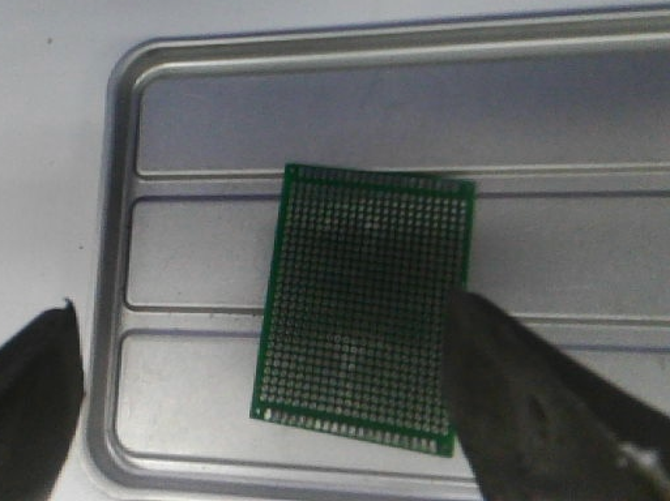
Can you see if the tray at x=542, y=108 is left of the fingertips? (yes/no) no
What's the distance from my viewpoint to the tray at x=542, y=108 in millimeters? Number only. 207
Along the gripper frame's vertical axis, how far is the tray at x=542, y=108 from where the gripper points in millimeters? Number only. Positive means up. 17
